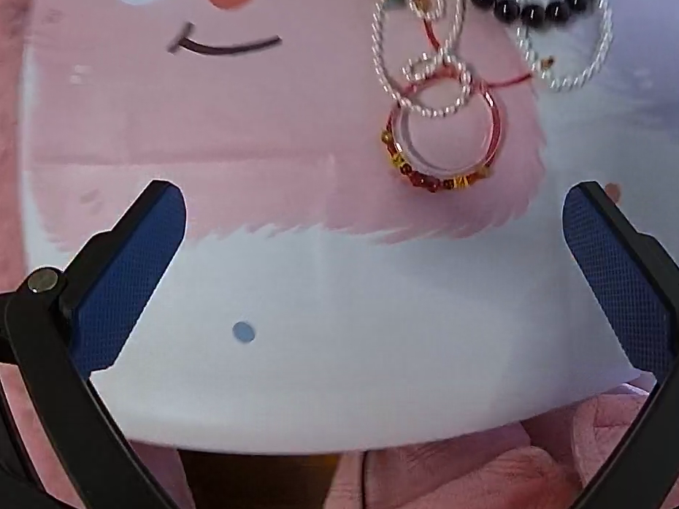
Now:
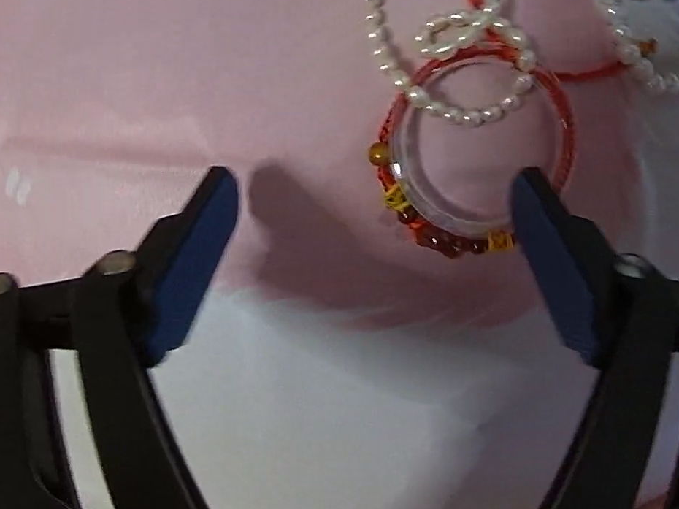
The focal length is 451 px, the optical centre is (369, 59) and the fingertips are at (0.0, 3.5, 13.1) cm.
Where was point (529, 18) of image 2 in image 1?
[469, 50]
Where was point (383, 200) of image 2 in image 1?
[391, 162]
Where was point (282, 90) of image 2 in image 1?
[328, 107]
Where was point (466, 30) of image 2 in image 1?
[430, 64]
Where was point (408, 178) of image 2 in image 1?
[404, 149]
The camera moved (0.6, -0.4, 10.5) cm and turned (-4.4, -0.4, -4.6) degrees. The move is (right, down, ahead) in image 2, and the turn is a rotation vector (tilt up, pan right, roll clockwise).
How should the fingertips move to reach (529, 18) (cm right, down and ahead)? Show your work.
In image 1: (469, 50)
Lens distortion: small
Corrected for the turn = (469, 50) rotated by (4.4, 0.4, 4.6) degrees = (474, 23)
Shift in x = 474 − 529 = -55 px
Pixels from centre = 474 − 369 = 105 px
Depth = (focal length × move right − pixels from centre × move ahead) / shift = (451 × 0.6 − 105 × 10.5) / (-55) = (270.6 − 1102.5) / (-55) = -831.9 / (-55) = 15.1 cm
Right of the camera ≈ 5.6 cm
Down from the camera ≈ -1.4 cm
Offset = (right, down, depth) − fingertips = (5.6, -1.4, 15.1) − (0.0, 3.5, 13.1) = (5.6, -4.9, 2.0) cm
Between the fingers? no
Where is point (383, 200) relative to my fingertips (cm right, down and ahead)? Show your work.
In image 1: (391, 162)
Lens distortion: small
Corrected for the turn = (391, 162) rotated by (4.4, 0.4, 4.6) degrees = (387, 128)
Shift in y = 128 − 200 = -72 px
Pixels from centre = 128 − 59 = 69 px
Depth = (focal length × move down − pixels from centre × move ahead) / shift = (451 × (-0.4) − 69 × 10.5) / (-72) = (-180.4 − 724.5) / (-72) = -904.9 / (-72) = 12.6 cm
Right of the camera ≈ 0.4 cm
Down from the camera ≈ 4.1 cm
Offset = (right, down, depth) − fingertips = (0.4, 4.1, 12.6) − (0.0, 3.5, 13.1) = (0.4, 0.6, -0.5) cm
Between the fingers? yes
